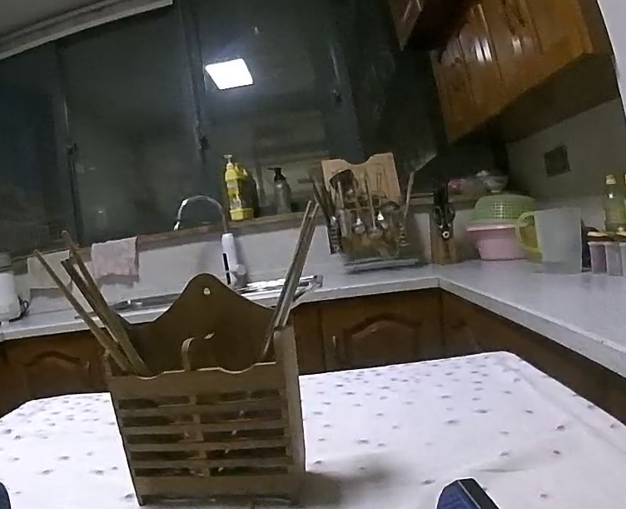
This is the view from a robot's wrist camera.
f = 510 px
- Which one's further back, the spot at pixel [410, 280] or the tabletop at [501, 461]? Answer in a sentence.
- In this photo, of the spot at pixel [410, 280] and the tabletop at [501, 461], the more distant one is the spot at pixel [410, 280].
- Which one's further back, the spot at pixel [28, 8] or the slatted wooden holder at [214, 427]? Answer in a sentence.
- In this photo, of the spot at pixel [28, 8] and the slatted wooden holder at [214, 427], the more distant one is the spot at pixel [28, 8].
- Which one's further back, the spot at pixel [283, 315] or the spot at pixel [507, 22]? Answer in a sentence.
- In this photo, of the spot at pixel [283, 315] and the spot at pixel [507, 22], the more distant one is the spot at pixel [507, 22].
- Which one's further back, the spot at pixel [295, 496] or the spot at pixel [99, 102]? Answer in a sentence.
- In this photo, of the spot at pixel [295, 496] and the spot at pixel [99, 102], the more distant one is the spot at pixel [99, 102].
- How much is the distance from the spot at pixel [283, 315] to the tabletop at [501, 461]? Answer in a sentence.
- A string stretched from the spot at pixel [283, 315] to the tabletop at [501, 461] would measure 0.223 metres.
